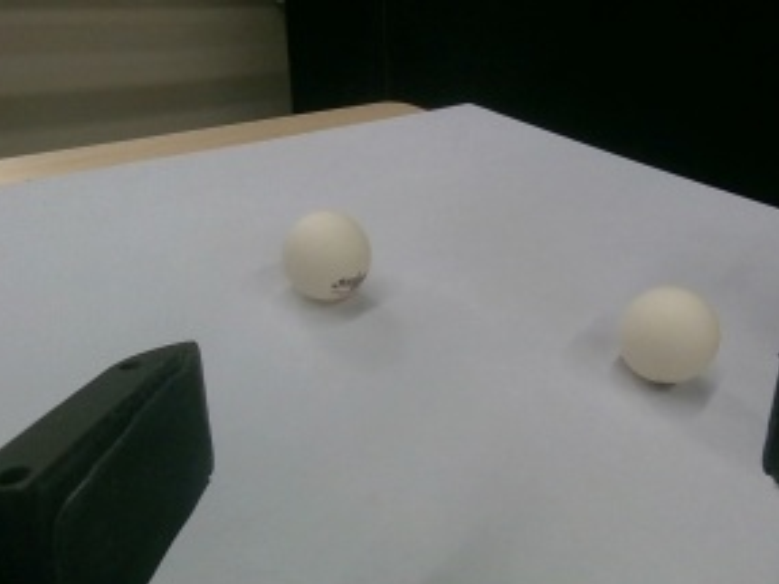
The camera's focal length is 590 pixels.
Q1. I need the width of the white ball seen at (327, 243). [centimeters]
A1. Maybe 3.7 cm.

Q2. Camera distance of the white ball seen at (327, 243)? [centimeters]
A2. Approximately 25.2 cm.

